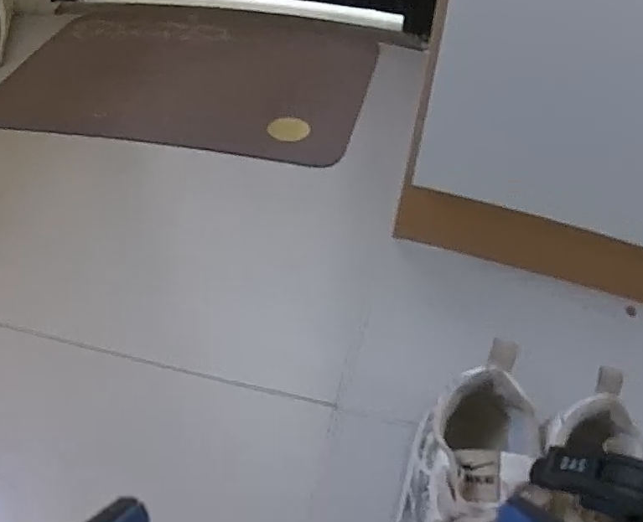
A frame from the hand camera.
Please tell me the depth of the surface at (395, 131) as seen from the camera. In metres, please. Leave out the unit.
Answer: 0.823
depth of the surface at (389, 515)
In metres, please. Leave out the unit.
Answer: 0.463
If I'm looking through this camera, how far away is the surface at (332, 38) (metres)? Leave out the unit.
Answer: 1.001
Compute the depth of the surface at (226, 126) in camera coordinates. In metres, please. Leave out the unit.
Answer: 0.812
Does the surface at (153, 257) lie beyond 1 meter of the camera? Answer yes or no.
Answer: No
